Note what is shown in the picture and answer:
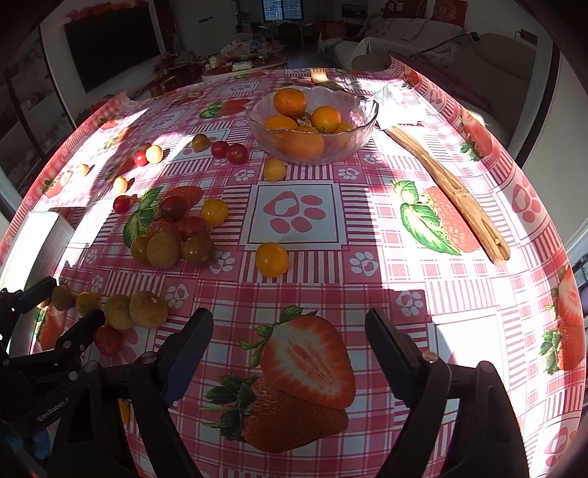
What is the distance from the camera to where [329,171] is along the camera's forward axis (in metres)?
0.197

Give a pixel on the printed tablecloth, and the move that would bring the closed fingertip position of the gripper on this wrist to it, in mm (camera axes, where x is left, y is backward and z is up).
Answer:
(404, 235), offset (-86, -24, 48)

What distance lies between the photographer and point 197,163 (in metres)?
0.224

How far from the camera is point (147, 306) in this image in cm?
11.6

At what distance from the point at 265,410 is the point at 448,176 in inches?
9.78

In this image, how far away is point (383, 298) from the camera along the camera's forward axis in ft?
0.427

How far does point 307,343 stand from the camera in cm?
12.0

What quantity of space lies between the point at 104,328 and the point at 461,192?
0.315 m

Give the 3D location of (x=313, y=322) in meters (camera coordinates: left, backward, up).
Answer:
(-0.015, -0.126, -0.041)

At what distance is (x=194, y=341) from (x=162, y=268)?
8.2cm

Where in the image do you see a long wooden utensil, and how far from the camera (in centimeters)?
(448, 195), 16.7 centimeters

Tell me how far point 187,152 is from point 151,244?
0.516 ft

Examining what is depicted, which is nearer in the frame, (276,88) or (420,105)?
(420,105)

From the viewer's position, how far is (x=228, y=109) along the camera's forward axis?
30.8cm

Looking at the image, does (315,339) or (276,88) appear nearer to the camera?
(315,339)

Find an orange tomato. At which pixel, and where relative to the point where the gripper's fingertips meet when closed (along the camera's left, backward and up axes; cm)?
(272, 259), offset (1.0, -0.4, 3.1)

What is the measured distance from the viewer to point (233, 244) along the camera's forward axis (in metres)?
0.161

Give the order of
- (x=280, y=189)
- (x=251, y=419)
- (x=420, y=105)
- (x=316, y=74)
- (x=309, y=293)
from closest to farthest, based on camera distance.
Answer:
(x=251, y=419) < (x=309, y=293) < (x=280, y=189) < (x=420, y=105) < (x=316, y=74)

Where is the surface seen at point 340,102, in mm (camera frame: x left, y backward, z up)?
(-60, -214, 172)

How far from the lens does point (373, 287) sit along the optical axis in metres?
0.135
